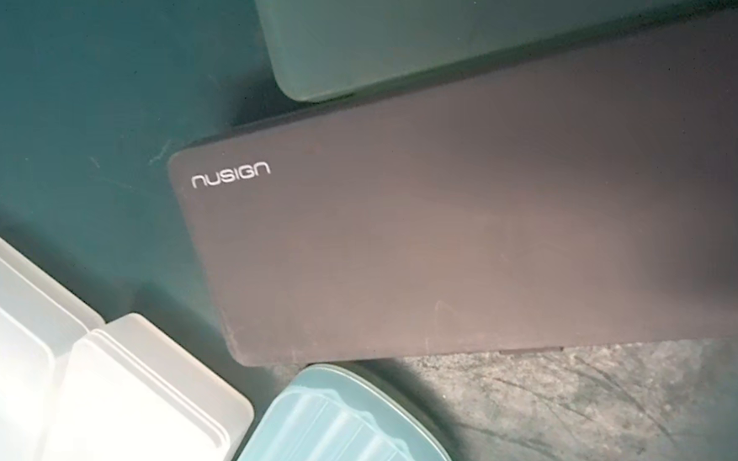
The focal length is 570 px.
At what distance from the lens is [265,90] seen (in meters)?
0.190

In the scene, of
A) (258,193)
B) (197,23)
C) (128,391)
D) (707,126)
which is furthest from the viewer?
(128,391)

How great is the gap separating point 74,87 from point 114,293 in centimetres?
7.3

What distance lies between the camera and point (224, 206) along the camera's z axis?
176mm

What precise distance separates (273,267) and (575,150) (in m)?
0.092

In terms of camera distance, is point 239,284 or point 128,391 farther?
point 128,391

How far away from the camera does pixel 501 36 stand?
0.446ft

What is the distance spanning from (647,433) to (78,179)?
0.221 m

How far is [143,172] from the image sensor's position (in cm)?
21.6

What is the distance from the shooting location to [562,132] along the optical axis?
0.442 ft

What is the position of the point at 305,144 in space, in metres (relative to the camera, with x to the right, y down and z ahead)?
(-0.017, -0.021, 0.161)

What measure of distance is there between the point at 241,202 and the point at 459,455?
11.1 centimetres

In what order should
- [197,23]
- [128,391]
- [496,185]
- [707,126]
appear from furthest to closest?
1. [128,391]
2. [197,23]
3. [496,185]
4. [707,126]

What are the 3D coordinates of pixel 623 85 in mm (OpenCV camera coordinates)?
(57, -29, 128)

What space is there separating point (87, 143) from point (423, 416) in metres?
0.155

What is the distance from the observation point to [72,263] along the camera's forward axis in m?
0.241

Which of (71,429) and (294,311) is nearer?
(294,311)

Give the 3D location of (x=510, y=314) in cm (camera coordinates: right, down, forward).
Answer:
(3.9, 2.1, 15.0)

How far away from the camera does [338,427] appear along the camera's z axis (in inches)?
7.46

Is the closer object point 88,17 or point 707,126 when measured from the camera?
point 707,126

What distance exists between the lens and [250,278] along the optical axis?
179 millimetres

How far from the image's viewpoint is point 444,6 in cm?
13.9

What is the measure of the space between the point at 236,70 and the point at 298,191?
51 mm
